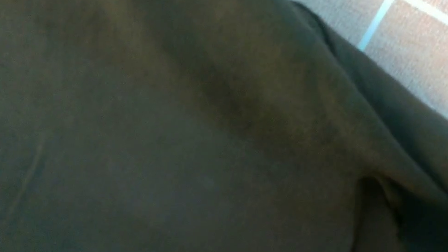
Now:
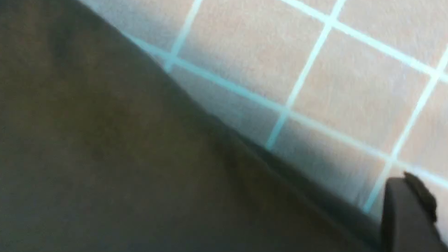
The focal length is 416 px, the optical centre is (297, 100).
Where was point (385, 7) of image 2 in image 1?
out of view
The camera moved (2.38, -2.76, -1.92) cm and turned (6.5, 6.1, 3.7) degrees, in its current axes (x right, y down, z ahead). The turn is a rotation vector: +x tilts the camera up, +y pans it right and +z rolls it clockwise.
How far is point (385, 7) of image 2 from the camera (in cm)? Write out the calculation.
Same point in image 1: out of view, so can't triangulate
Estimated depth ≈ 15.4 cm
